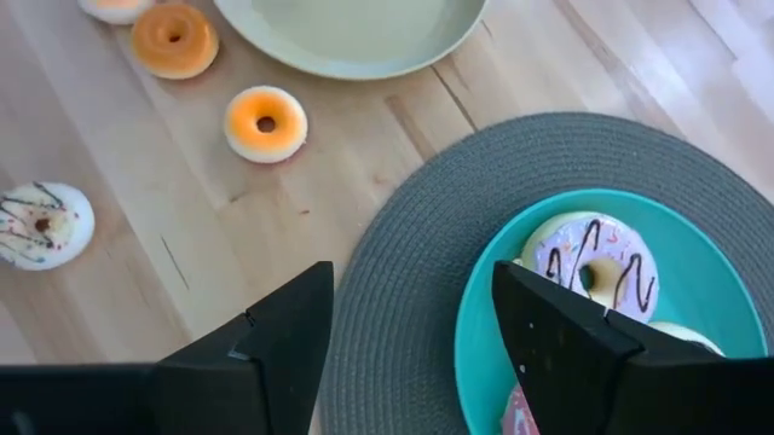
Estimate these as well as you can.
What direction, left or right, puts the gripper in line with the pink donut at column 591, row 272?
right
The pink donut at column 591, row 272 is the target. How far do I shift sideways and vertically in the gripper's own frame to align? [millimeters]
115 millimeters right, then 61 millimeters down
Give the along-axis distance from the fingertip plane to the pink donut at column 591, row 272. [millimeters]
about 114 millimeters
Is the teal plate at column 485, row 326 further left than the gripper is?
no
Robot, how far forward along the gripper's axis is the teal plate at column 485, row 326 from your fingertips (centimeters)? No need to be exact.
about 10 centimeters
